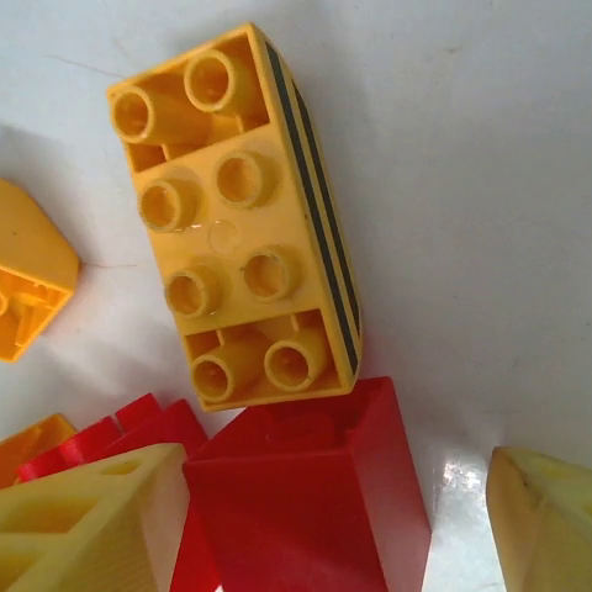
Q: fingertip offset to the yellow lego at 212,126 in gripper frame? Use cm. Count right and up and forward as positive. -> (-2.3, 6.0, 2.4)
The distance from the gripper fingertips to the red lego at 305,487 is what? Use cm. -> 1.9
